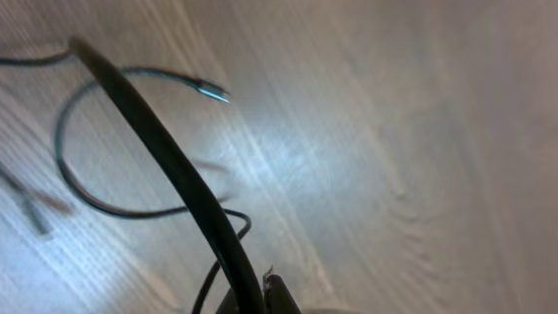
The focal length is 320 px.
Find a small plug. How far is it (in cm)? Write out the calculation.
Pixel: (208, 88)
Edge pixels: (197, 84), (228, 97)
Size in the image = √((228 − 197)² + (97 − 84)²) = 34 px
Actual size ≈ 3.1 cm
Depth = focal length × actual size ÷ size in the image = 320 × 3.1 ÷ 34 = 29.2 cm
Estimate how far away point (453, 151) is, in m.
0.363
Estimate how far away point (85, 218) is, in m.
0.314
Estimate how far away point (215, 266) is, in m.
0.352
